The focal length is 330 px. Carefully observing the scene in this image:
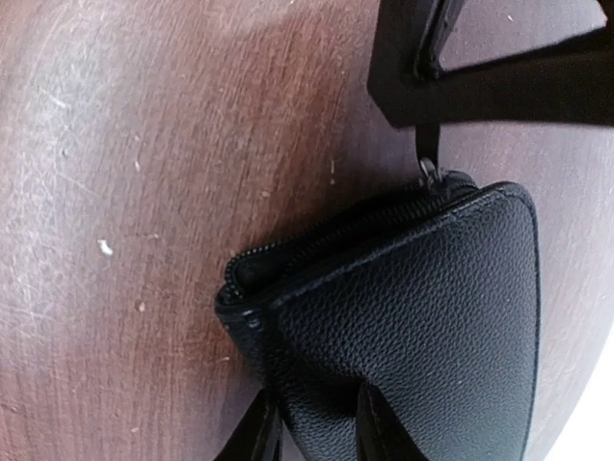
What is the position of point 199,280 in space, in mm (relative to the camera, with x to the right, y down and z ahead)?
(-31, 14, 89)

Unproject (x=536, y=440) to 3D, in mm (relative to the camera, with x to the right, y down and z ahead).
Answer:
(271, 250, 265)

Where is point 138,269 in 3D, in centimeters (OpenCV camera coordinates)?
(-4.6, 1.1, 8.2)

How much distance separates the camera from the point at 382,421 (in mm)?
70

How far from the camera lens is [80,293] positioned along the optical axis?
2.98 inches

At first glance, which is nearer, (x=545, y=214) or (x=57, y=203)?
(x=57, y=203)

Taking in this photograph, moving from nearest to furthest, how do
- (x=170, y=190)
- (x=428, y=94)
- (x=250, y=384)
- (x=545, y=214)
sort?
(x=428, y=94) → (x=170, y=190) → (x=250, y=384) → (x=545, y=214)

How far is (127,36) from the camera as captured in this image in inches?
2.66

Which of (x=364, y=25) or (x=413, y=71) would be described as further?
(x=364, y=25)

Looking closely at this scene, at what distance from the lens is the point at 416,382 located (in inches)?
3.53

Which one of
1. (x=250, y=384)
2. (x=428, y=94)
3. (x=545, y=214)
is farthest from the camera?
(x=545, y=214)

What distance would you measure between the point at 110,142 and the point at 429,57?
0.081 meters

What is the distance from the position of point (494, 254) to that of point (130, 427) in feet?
0.441

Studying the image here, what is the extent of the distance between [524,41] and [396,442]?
0.186 meters

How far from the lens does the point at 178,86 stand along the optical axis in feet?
0.250

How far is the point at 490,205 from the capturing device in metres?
0.088

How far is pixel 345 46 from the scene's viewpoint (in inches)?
3.59

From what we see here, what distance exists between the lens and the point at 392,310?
0.275 feet

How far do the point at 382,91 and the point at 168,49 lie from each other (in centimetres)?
5.7

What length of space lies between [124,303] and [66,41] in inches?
2.95

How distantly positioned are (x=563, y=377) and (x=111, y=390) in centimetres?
37.8

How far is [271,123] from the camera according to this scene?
0.289 ft

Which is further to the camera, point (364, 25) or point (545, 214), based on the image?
point (545, 214)
